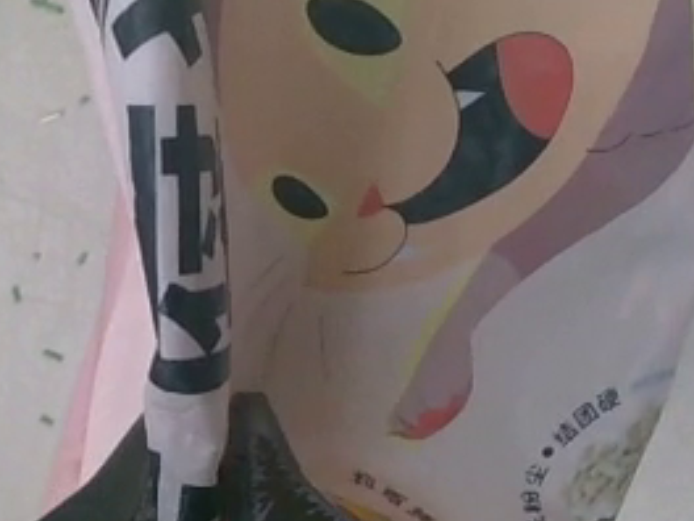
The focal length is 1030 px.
Query: what is distance of the spot at 30,396 to the camera
(in m) Reply in plain English.
Result: Maybe 0.302 metres.
Query: Depth reading at the spot at 519,309? (in m) Reply in plain English.
Result: Looks like 0.165 metres.
Query: Of the two, the spot at 272,403 and the spot at 629,509, which one is farther back? Reply in plain English.
Result: The farther one is the spot at 629,509.
Query: Can you tell how far the spot at 356,196 is from the camera? (in m) Reply in plain English.
Result: Around 0.147 metres.
Query: camera to the spot at 403,403 distance pls
(in m) Reply in plain English.
Result: Roughly 0.164 metres.
Query: Estimate the distance between the camera and the spot at 442,106. (in m) Reply in plain English.
Result: Looks like 0.146 metres.
Query: Between the spot at 272,403 and the spot at 519,309, what's the distance? (in m) Reply in plain English.
Result: It comes to 0.043 metres.
